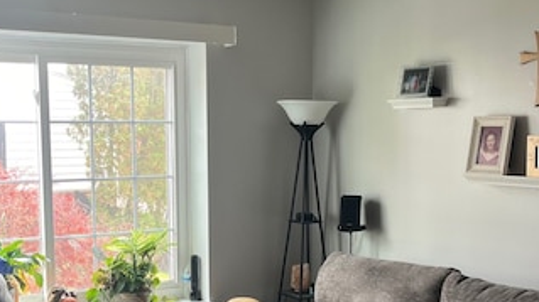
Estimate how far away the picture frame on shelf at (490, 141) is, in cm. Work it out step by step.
Edges: (494, 115), (486, 175)
Real span ≈ 26.4 cm
Span in the image = sqrt((494 - 486)^2 + (175 - 115)^2) = 61 px
Focal length ≈ 830 px
Depth = focal length * real span / span in the image = 830 * 26.4 / 61 = 359.2 cm
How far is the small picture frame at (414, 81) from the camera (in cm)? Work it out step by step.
Edges: (400, 81), (433, 81)
Real span ≈ 15.7 cm
Span in the image = 433 - 400 = 33 px
Depth = focal length * real span / span in the image = 830 * 15.7 / 33 = 394.9 cm
